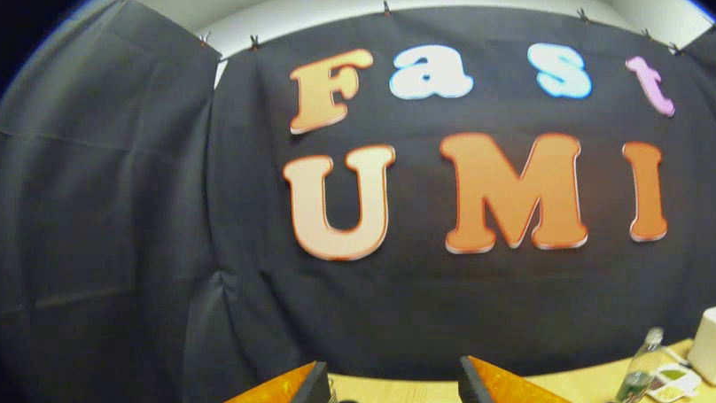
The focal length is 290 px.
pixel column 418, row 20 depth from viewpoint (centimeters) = 76.1
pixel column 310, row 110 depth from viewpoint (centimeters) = 82.2
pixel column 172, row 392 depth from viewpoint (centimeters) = 46.9
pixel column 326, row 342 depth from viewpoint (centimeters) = 73.4
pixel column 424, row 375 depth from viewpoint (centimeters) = 62.5
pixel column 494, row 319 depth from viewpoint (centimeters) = 57.8
